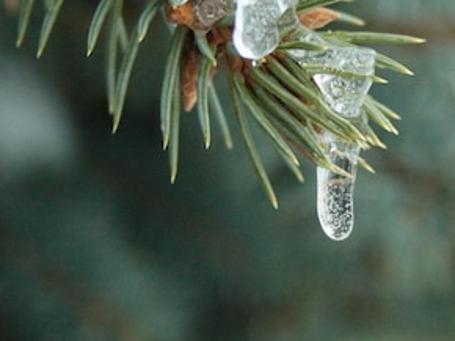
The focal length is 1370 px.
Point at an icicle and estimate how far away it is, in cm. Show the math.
Position in the image: (333, 146)
Endpoints: (336, 239), (342, 47)
Size in the image = sqrt((342 - 336)^2 + (239 - 47)^2) = 192 px
Real size ≈ 2.8 cm
Depth = focal length * real size / size in the image = 1370 * 2.8 / 192 = 20.0 cm
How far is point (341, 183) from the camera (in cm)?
20.8
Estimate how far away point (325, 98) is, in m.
0.196
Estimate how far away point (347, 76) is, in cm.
19.4
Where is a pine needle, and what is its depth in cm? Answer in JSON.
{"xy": [132, 55], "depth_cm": 19.1}
